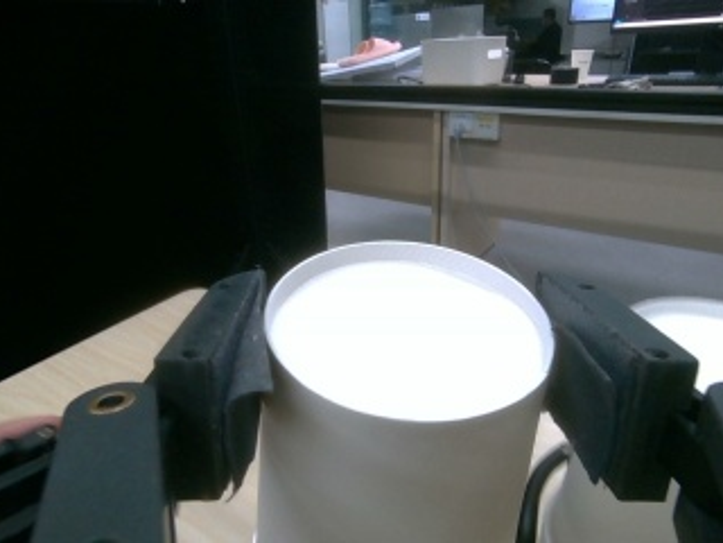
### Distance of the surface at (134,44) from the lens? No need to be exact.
Roughly 121 centimeters from the viewpoint.

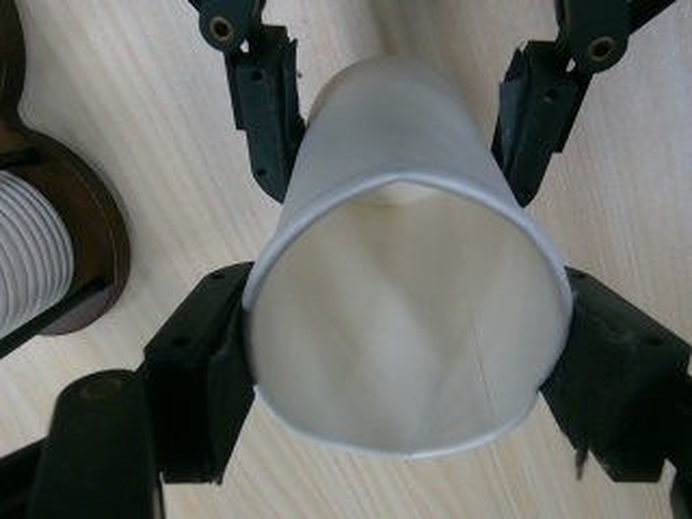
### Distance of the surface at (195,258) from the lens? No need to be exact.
Roughly 23 centimeters from the viewpoint.

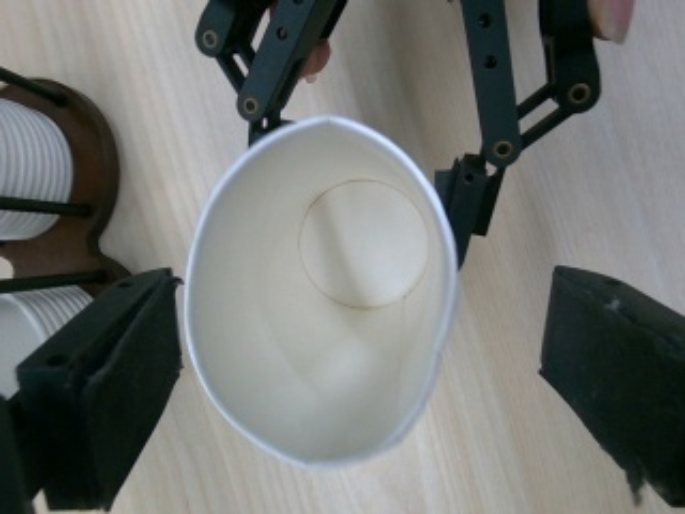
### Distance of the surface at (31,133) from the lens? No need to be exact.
Roughly 23 centimeters from the viewpoint.

